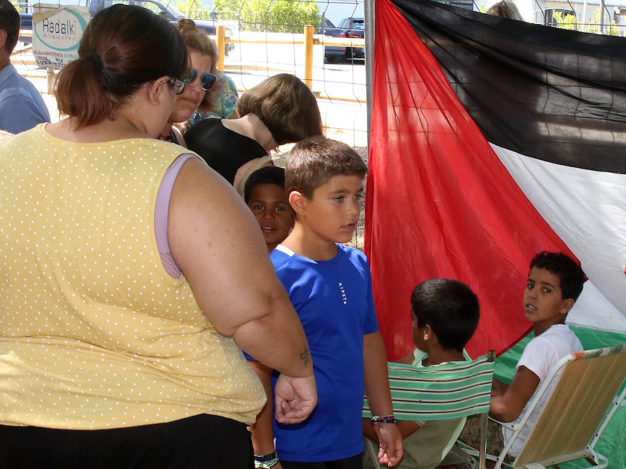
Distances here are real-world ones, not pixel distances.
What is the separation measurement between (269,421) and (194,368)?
0.67 metres

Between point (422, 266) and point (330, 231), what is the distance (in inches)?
42.9

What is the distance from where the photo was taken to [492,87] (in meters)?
3.26

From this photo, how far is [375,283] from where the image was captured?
3597 mm

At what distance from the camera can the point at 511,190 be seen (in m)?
3.29

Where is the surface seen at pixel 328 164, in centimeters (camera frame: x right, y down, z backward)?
(5, -21, -260)

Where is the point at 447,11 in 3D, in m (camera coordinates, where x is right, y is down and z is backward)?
(0.52, -0.87, -3.32)

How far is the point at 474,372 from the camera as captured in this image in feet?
9.42

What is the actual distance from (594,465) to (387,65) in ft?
5.97

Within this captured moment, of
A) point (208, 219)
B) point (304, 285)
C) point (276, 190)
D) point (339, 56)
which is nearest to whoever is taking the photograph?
point (208, 219)

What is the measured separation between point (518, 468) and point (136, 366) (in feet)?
6.56

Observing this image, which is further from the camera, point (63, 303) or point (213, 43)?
point (213, 43)

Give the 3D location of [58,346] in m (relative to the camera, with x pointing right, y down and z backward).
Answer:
(-0.51, 0.23, -1.72)

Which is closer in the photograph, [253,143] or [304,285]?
[304,285]

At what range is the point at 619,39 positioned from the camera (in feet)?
9.69

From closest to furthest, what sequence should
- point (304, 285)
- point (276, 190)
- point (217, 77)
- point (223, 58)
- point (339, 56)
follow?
point (304, 285) < point (276, 190) < point (217, 77) < point (223, 58) < point (339, 56)

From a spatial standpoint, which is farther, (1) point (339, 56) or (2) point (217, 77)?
(1) point (339, 56)

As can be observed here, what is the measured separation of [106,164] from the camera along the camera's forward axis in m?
1.68

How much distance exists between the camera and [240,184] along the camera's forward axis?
3.39 metres

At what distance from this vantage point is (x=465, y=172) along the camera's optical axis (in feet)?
11.1

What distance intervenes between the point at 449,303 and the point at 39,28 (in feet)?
13.7

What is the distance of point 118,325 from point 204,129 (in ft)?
7.00

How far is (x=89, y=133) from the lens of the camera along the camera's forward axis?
173 cm
